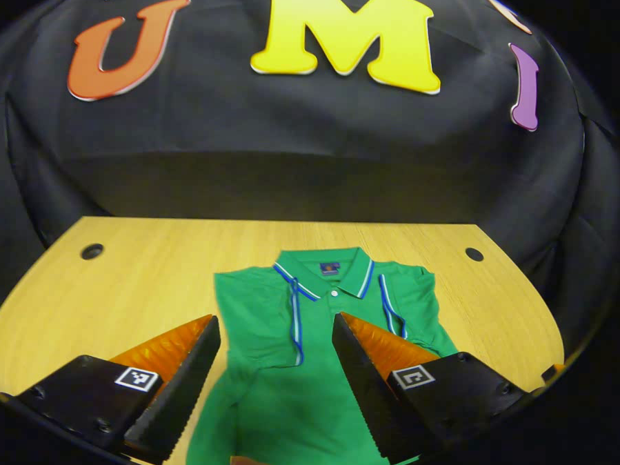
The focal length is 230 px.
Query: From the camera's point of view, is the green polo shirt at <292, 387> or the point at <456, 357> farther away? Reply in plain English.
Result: Measured from the camera, the farther of the point at <456, 357> and the green polo shirt at <292, 387> is the green polo shirt at <292, 387>.
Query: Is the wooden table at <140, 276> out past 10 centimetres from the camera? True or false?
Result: true
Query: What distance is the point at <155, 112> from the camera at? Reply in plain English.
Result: The point at <155, 112> appears at a camera distance of 25.2 centimetres.
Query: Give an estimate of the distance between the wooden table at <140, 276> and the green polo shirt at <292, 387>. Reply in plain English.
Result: The estimated distance from the green polo shirt at <292, 387> to the wooden table at <140, 276> is 30.2 centimetres.
